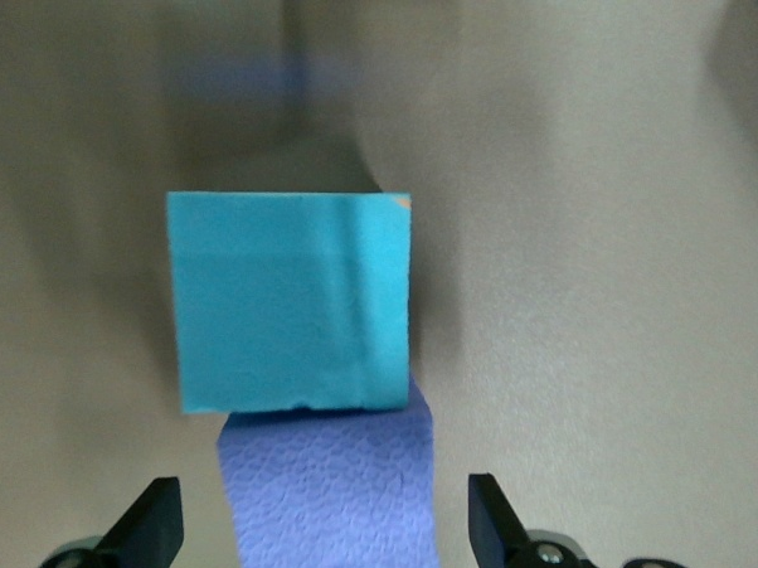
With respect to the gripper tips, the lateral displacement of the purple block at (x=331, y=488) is 0.003 metres to the right.
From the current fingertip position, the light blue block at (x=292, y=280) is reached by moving 0.007 metres to the left, 0.070 metres up and 0.027 metres back.
